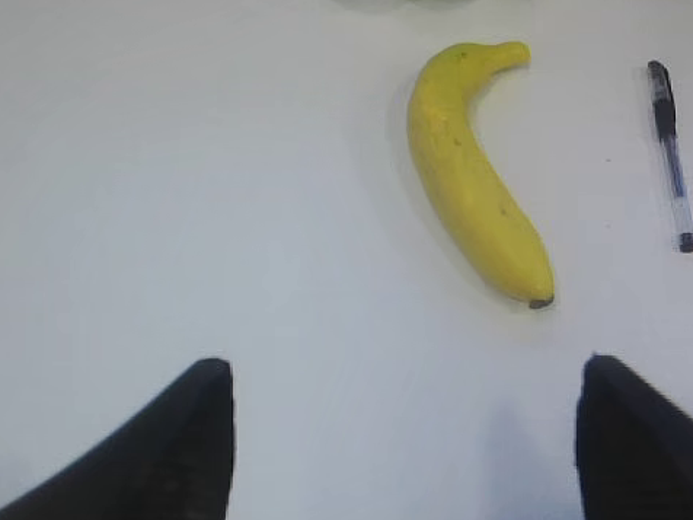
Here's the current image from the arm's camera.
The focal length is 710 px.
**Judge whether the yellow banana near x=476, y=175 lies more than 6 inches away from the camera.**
Yes

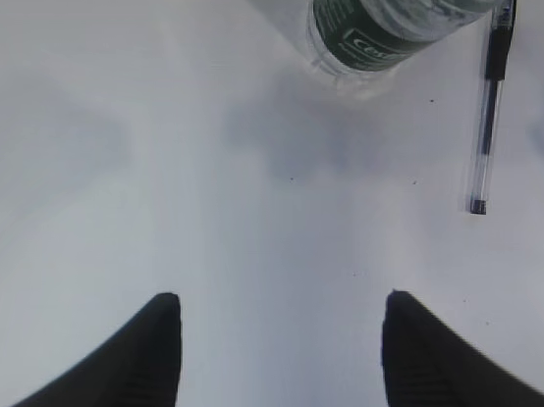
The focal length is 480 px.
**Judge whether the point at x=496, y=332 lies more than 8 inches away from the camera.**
Yes

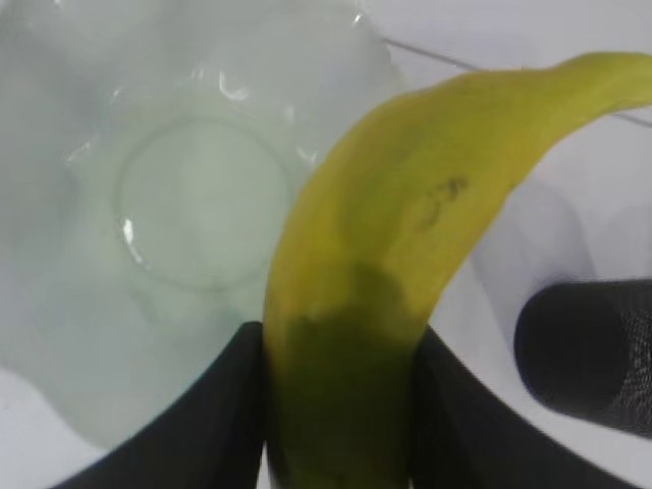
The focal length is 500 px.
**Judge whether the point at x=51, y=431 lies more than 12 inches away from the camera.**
No

